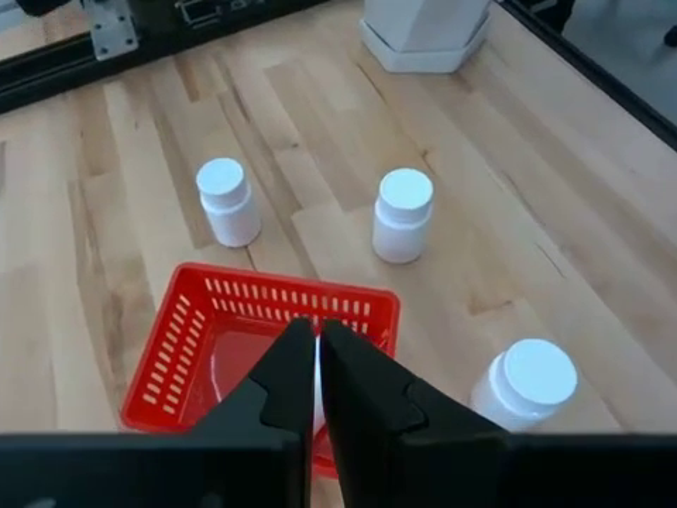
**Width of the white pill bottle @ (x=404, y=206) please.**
Around 3.8 cm, I'd say.

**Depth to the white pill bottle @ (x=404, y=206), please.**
Depth: 30.4 cm.

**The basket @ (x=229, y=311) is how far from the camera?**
34.9 cm or so.

